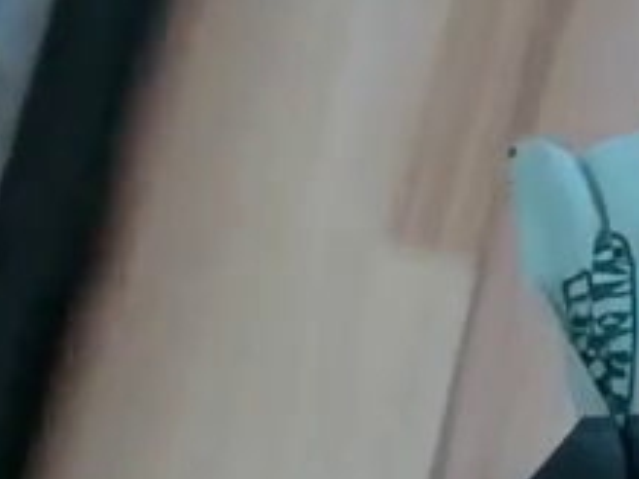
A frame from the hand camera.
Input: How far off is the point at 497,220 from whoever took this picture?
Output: About 19.9 cm.
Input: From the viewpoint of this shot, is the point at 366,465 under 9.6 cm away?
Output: No.
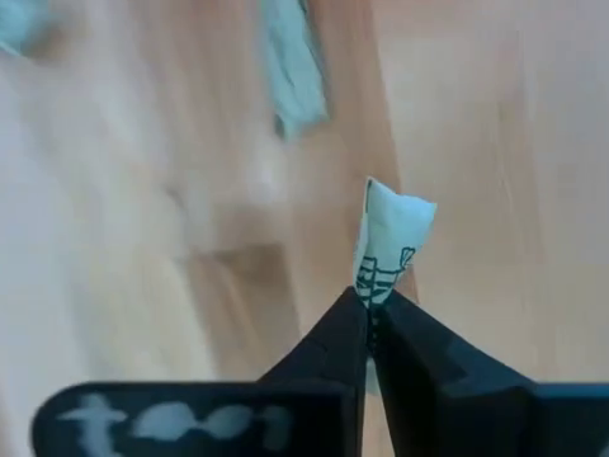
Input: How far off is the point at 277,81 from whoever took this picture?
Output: About 13.0 cm.
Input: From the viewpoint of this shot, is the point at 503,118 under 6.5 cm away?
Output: No.
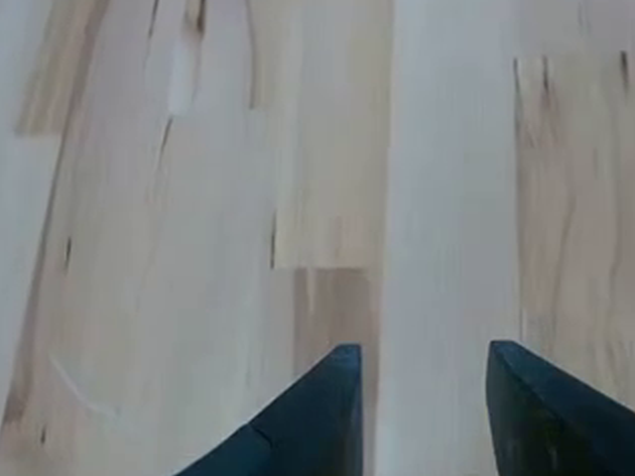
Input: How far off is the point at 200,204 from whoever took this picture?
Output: About 24.1 cm.
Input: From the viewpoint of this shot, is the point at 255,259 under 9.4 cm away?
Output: No.
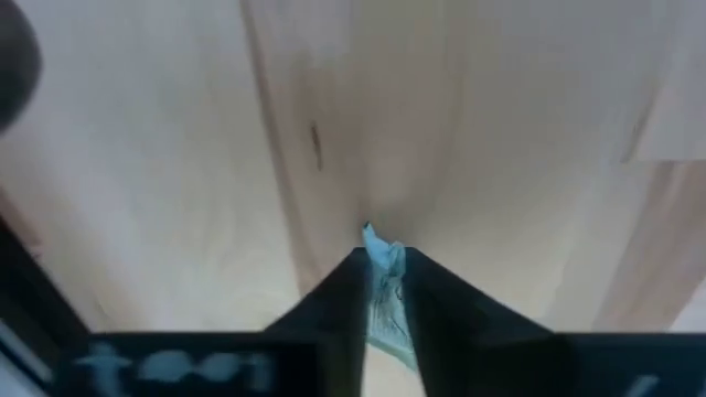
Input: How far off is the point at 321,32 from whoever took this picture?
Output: About 7.7 cm.
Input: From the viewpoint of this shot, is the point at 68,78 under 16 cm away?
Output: Yes.
